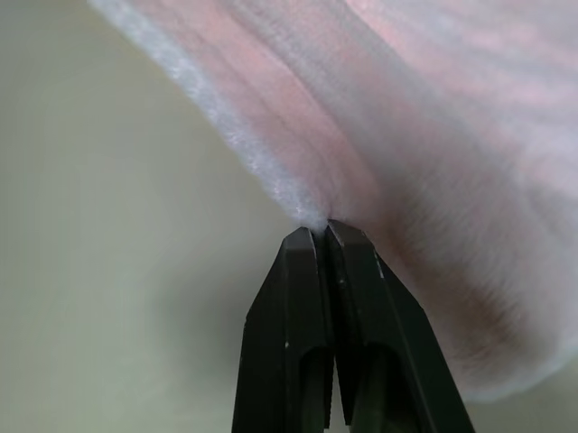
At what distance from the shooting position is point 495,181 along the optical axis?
9.3cm

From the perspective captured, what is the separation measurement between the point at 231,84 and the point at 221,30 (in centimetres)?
1.7

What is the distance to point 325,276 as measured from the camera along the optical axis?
0.077 meters

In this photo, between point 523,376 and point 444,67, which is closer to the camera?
point 523,376

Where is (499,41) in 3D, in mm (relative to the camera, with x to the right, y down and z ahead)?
(71, -58, 116)

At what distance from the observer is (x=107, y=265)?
96 mm

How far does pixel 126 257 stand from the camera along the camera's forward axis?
0.317 ft

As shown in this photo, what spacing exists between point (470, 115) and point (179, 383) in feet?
0.349

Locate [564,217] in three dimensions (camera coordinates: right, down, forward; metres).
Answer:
(0.070, 0.000, 0.089)

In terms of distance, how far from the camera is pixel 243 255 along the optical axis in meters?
0.094

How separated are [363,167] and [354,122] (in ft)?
0.043

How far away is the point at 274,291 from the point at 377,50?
79 mm

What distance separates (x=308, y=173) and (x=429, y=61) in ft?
0.175

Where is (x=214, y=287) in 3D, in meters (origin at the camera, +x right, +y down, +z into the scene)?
(-0.019, 0.018, 0.094)

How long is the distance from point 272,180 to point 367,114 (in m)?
0.034

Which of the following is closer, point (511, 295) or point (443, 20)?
point (511, 295)

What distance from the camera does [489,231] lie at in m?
0.087

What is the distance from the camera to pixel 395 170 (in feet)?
0.317

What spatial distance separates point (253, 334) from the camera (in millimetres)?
61

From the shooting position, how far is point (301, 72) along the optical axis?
0.101m
